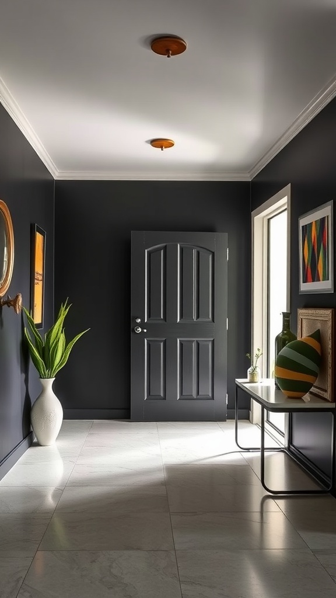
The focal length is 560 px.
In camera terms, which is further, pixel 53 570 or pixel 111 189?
pixel 111 189

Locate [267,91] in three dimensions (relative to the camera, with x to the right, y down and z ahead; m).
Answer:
(0.63, -1.32, 3.55)

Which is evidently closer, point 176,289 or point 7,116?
point 7,116

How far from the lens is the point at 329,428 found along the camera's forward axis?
3486 millimetres

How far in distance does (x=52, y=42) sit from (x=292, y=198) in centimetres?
220

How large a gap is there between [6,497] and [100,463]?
89 centimetres

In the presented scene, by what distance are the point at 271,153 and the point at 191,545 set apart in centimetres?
340

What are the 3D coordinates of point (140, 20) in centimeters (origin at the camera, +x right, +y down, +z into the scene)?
(-13, -133, 267)

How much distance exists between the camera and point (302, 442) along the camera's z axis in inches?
158

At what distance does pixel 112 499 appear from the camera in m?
3.28

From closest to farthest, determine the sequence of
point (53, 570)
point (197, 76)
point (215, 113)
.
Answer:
point (53, 570) → point (197, 76) → point (215, 113)

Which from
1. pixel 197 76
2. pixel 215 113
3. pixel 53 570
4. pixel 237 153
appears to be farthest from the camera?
pixel 237 153

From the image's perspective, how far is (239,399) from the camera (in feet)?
19.1

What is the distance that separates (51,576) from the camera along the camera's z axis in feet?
7.69

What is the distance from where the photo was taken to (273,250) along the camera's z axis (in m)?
5.50

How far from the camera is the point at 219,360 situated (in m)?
5.71

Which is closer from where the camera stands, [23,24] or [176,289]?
[23,24]

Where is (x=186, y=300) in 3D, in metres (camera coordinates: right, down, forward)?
(0.19, 0.01, 5.68)

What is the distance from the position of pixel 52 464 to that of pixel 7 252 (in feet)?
5.06

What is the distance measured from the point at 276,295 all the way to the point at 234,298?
61 centimetres

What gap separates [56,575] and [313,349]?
6.56 ft

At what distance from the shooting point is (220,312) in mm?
5715

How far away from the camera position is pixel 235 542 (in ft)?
8.87
